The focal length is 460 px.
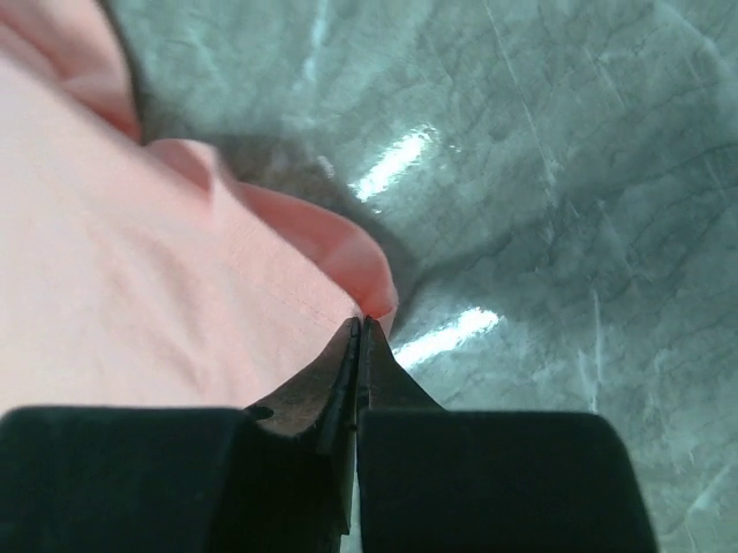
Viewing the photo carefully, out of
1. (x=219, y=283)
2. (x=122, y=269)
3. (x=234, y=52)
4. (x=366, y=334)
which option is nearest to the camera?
(x=366, y=334)

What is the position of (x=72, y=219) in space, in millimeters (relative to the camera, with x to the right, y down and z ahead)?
(-148, -27, 216)

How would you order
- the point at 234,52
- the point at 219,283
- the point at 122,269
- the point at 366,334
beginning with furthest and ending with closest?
the point at 122,269, the point at 219,283, the point at 234,52, the point at 366,334

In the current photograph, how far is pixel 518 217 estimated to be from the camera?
14.3 centimetres

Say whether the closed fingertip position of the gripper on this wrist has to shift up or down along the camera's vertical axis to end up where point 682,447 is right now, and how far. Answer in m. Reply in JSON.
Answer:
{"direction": "down", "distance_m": 0.039}

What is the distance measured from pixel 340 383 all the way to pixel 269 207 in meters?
0.092

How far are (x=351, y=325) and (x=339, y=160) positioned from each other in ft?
0.197

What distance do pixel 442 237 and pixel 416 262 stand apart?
0.013 m

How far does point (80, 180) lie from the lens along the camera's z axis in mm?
196

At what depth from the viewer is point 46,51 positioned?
0.179 metres

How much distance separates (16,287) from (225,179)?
199mm

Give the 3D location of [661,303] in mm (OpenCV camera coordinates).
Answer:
(85, 9, 135)

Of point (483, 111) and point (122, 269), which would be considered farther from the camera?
point (122, 269)

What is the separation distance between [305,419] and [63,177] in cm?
19.5

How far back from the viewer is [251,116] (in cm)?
16.8

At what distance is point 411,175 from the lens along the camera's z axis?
0.498 feet

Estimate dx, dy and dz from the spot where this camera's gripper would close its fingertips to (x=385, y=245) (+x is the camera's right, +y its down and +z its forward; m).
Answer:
(0.008, -0.029, 0.015)

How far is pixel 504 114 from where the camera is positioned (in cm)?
13.4

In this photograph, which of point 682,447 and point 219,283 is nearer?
point 682,447

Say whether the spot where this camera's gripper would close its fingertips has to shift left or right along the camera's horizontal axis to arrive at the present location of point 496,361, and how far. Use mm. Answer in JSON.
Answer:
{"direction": "right", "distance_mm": 48}

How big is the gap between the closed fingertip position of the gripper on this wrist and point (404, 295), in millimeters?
27

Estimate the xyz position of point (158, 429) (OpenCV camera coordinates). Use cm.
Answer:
(-1.6, 1.1, 3.3)

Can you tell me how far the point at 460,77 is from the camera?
0.442ft

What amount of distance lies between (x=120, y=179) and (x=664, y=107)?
19.1cm

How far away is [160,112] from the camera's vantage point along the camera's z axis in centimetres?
18.4

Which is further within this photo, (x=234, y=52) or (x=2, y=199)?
(x=2, y=199)

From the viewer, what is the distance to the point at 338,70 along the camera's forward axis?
149mm
